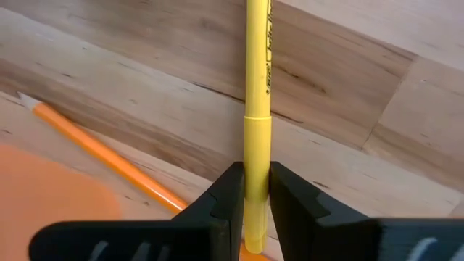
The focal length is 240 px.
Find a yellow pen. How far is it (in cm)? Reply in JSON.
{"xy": [257, 66], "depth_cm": 9.0}
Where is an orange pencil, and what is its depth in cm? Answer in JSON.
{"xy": [104, 159], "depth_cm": 12.3}
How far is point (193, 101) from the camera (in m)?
0.112
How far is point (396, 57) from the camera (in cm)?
9.2
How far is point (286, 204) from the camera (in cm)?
7.9
